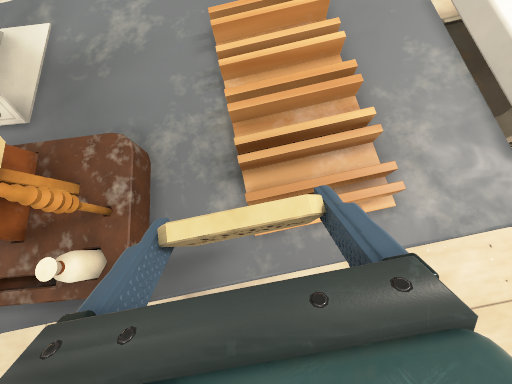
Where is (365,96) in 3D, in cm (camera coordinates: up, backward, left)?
(13.2, -30.0, -15.1)

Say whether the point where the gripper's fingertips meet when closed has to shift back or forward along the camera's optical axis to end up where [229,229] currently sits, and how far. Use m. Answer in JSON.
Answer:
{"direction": "back", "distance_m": 0.034}

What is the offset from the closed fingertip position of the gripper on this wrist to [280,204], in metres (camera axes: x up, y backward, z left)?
(0.009, 0.033, -0.022)

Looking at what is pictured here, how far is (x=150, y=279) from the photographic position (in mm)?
114

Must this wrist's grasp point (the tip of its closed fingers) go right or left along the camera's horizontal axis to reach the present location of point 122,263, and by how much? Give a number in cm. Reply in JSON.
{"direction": "left", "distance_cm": 5.7}

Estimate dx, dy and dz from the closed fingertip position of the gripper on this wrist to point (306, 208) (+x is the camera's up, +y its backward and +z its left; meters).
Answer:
(0.007, 0.034, -0.036)

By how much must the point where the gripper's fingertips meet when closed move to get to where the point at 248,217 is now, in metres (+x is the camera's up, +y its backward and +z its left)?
(0.002, 0.033, -0.005)

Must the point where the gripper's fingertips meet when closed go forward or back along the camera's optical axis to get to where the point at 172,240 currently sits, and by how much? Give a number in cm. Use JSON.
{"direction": "back", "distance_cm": 3.3}

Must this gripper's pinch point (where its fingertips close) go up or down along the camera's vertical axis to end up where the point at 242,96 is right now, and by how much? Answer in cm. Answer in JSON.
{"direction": "up", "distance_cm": 13.9}

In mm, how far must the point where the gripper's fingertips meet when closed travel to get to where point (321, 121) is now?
168

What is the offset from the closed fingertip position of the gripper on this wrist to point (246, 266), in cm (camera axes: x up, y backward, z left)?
(-7.3, -10.7, 0.2)

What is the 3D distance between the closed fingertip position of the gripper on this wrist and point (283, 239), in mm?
126

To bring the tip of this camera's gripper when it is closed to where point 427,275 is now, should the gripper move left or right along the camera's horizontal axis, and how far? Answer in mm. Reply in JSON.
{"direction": "right", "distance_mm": 52}

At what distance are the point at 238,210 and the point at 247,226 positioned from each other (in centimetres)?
1.0

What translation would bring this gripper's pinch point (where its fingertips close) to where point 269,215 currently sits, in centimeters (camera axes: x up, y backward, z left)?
(0.3, 3.4, -1.6)

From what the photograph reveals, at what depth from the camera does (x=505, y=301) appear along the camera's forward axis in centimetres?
96.6

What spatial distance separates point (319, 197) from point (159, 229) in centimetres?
9.6

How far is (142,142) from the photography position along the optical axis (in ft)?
1.013

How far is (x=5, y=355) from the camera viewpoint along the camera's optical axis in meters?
1.066
